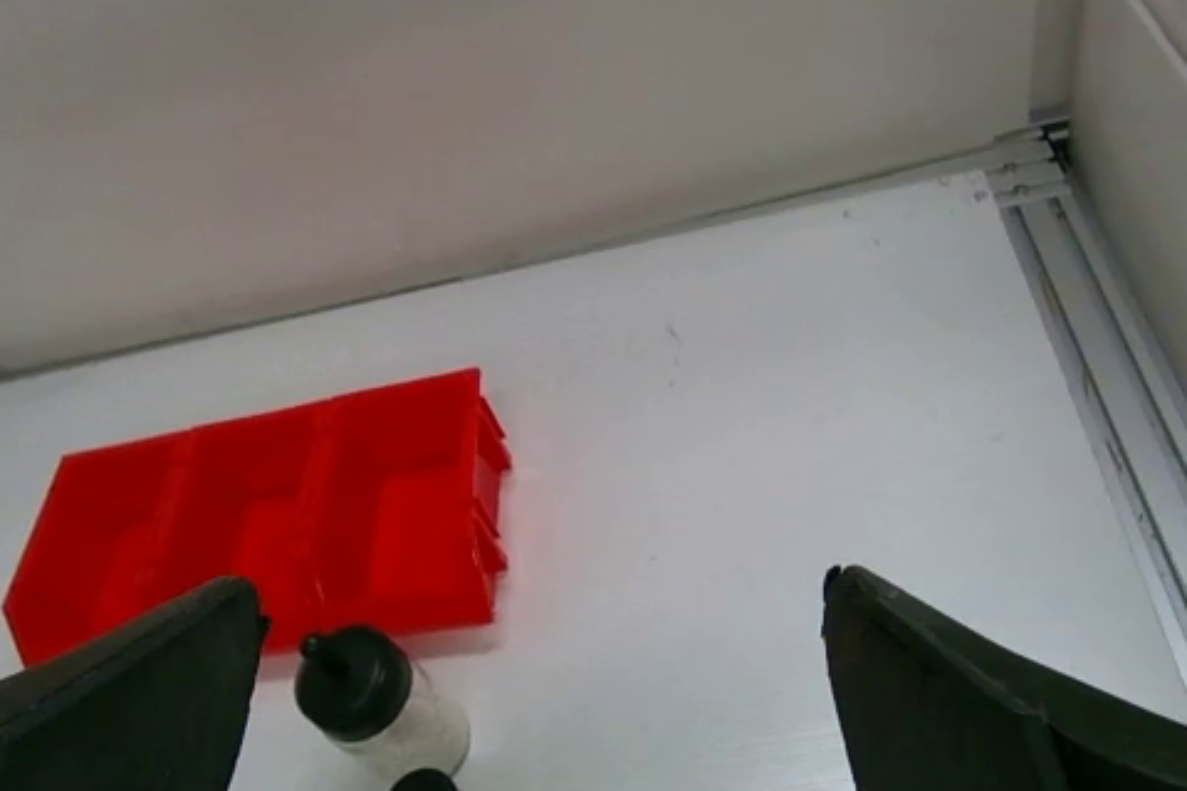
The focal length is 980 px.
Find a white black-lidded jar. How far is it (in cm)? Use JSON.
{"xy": [367, 698], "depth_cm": 52.4}
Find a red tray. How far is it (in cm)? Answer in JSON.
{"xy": [352, 505], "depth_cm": 69.8}
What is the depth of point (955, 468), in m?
0.628
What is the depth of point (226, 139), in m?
0.815
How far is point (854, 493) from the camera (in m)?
0.639
